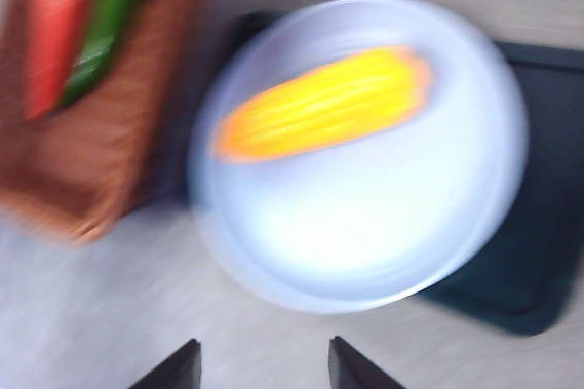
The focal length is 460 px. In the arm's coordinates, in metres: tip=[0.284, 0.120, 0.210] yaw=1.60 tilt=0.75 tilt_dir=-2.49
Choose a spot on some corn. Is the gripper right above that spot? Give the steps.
Corn: pixel (350, 99)
Going straight down, the gripper lands at: (408, 347)
Gap right in the image ≈ -0.014 m
Gap up in the image ≈ 0.141 m
Image right, in the arm's axes = (cos(yaw), sin(yaw)) = (cos(1.60), sin(1.60)) = (-0.029, 1.000)
Image up, in the arm's axes = (-sin(yaw), cos(yaw)) = (-1.000, -0.029)
Move = gap right * image right + gap up * image up = -0.014 * (-0.029, 1.000) + 0.141 * (-1.000, -0.029) = (-0.141, -0.018) m
Goal = tip + move = (0.284, 0.120) + (-0.141, -0.018) = (0.143, 0.102) m
Distance to move = sqrt((-0.141)^2 + (-0.018)^2) = 0.142 m
Lined up (within 0.02 m)? 0.142 >= 0.02, so no
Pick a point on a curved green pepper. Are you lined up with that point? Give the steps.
Curved green pepper: pixel (106, 42)
Going straight down, the gripper lands at: (408, 347)
Gap right in the image ≈ -0.214 m
Gap up in the image ≈ 0.240 m
Image right, in the arm's axes = (cos(yaw), sin(yaw)) = (cos(1.60), sin(1.60)) = (-0.029, 1.000)
Image up, in the arm's axes = (-sin(yaw), cos(yaw)) = (-1.000, -0.029)
Move = gap right * image right + gap up * image up = -0.214 * (-0.029, 1.000) + 0.240 * (-1.000, -0.029) = (-0.234, -0.221) m
Goal = tip + move = (0.284, 0.120) + (-0.234, -0.221) = (0.050, -0.101) m
Distance to move = sqrt((-0.234)^2 + (-0.221)^2) = 0.322 m
Lined up (within 0.02 m)? 0.322 >= 0.02, so no
